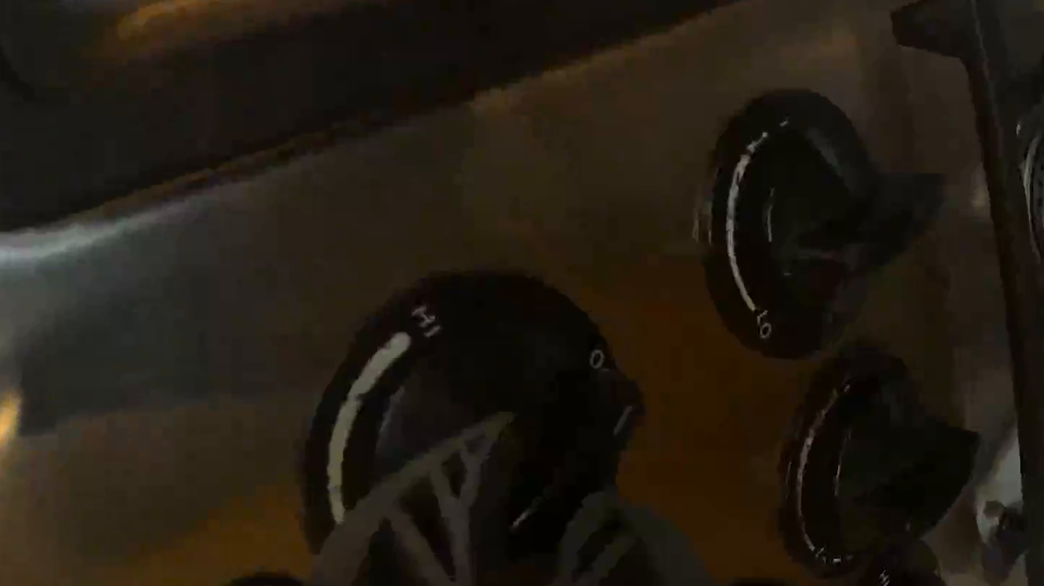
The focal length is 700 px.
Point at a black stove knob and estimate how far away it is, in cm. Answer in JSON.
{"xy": [799, 214], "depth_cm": 16.1}
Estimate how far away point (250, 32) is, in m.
0.088
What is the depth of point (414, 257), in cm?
12.6
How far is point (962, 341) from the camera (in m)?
0.227
